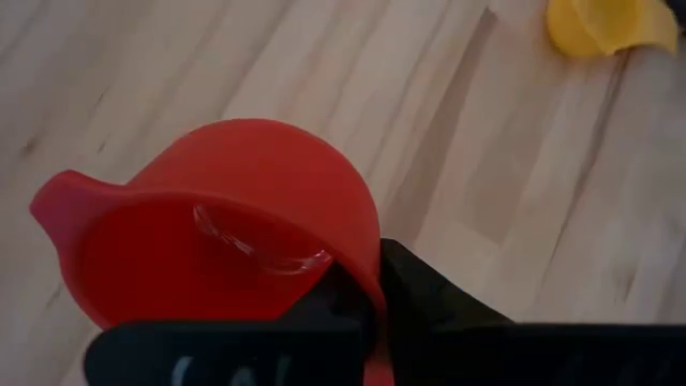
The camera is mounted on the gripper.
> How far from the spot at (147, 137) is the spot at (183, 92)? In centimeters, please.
3.1 centimetres
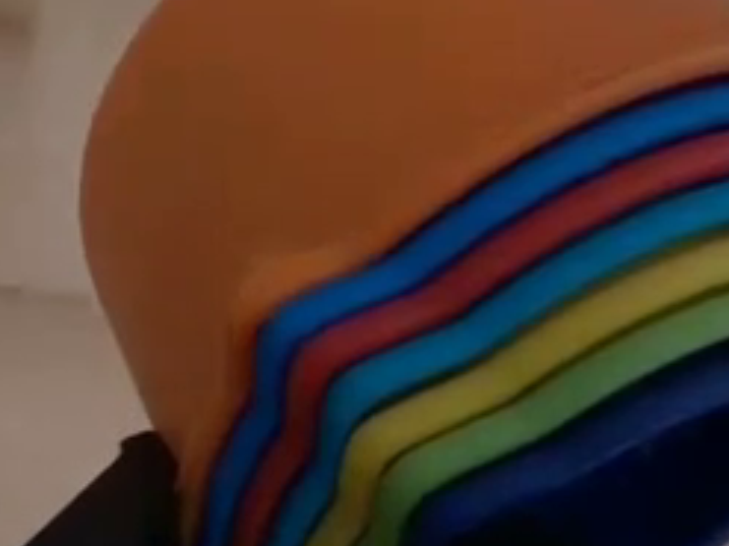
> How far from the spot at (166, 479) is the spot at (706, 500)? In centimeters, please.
6.3 centimetres
